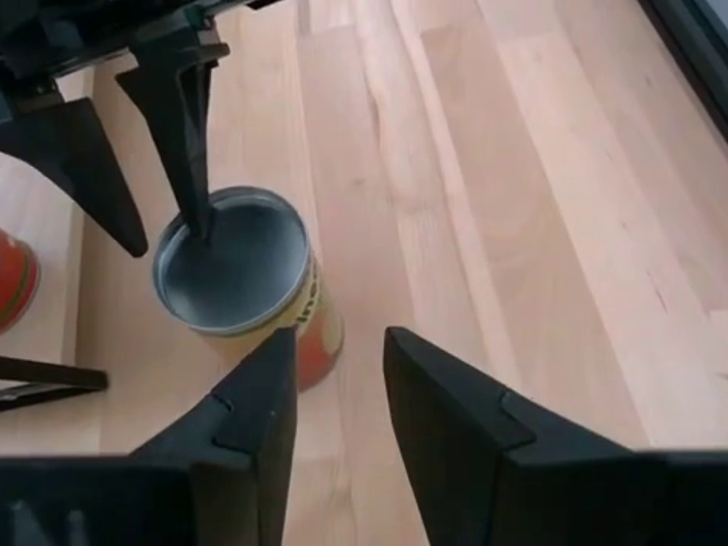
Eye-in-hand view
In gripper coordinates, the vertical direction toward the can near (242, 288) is down.
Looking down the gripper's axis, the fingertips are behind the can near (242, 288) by 3.3 inches.
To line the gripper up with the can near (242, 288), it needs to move 1.3 inches to the left.
